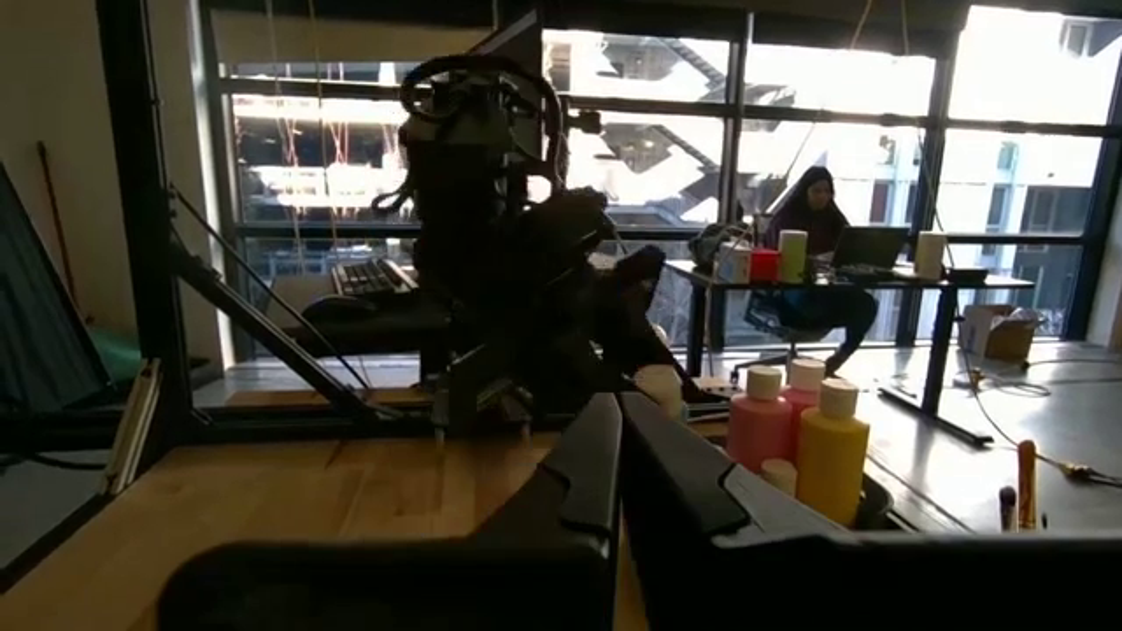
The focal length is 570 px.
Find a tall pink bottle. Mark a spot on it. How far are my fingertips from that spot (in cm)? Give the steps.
Where the fingertips would meet: at (627, 411), depth ≈ 10.9 cm
Tall pink bottle: at (758, 440), depth ≈ 45.4 cm
Forward = object depth − fingertip depth = 45.4 − 10.9 = 34.5 cm
Right of the fingertips ≈ 13.9 cm
Down from the fingertips ≈ 8.2 cm
Distance = √(forward² + right² + down²) = √(34.5² + 13.9² + 8.2²) = 38.1 cm
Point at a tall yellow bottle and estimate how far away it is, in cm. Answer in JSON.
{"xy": [831, 432], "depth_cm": 42.1}
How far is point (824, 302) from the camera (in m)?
2.896
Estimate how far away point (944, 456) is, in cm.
259.6
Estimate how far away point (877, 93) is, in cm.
369.6
